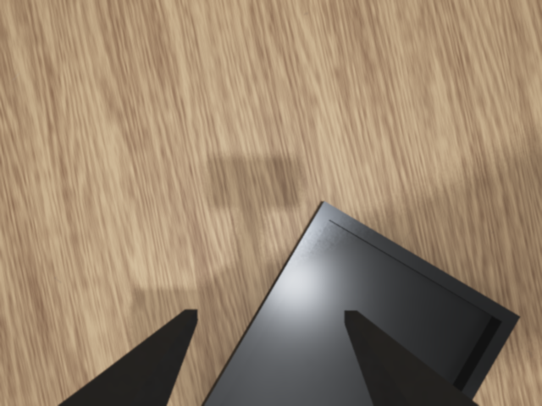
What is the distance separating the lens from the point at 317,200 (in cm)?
17.5

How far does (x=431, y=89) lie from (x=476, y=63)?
27 mm

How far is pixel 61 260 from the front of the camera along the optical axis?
17.4 cm

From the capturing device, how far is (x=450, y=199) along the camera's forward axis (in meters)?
0.176

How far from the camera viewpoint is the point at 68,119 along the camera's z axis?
175 millimetres

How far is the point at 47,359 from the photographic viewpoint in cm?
17.3

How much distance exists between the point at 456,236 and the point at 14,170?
227mm

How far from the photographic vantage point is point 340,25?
6.95 inches

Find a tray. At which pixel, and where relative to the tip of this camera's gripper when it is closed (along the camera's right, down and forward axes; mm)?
(374,283), offset (52, -8, 23)

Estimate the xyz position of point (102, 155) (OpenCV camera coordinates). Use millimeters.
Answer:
(-85, -24, 175)

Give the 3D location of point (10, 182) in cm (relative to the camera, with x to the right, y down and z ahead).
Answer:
(-13.2, -1.0, 17.4)

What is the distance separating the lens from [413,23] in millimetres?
177

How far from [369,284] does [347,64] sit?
0.369ft

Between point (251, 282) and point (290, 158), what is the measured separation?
66mm

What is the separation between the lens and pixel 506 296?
17.6 cm
